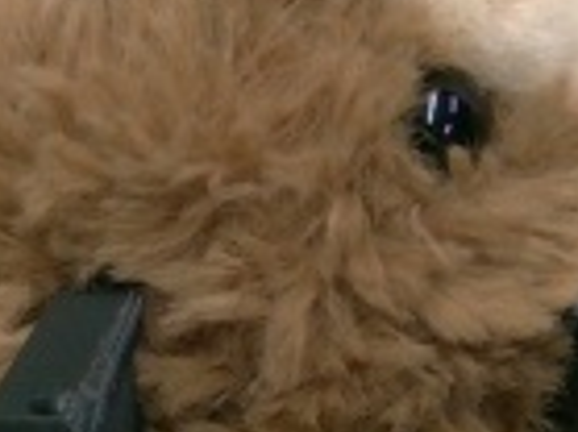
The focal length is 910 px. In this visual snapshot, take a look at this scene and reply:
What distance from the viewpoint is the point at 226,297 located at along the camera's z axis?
0.274 feet

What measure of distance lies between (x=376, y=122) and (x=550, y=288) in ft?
0.081

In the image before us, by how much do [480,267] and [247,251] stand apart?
0.022 m

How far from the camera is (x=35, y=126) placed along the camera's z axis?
0.288 ft

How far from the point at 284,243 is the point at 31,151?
2.6 cm

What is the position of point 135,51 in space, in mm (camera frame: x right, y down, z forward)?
(-15, -16, 88)

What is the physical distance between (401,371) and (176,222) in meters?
0.025

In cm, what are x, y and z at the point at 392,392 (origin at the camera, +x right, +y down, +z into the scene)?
(1.0, 1.7, 8.5)

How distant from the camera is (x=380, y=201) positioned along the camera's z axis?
8.7 cm

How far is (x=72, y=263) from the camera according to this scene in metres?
0.087

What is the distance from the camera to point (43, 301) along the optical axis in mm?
87

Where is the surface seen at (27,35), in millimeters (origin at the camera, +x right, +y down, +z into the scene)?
(-26, -18, 90)

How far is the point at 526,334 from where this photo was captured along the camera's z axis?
86 millimetres

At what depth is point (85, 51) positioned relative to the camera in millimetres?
88

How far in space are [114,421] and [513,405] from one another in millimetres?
39

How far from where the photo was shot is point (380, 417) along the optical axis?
85mm

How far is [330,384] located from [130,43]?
0.038 m

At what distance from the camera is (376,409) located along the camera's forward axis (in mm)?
85
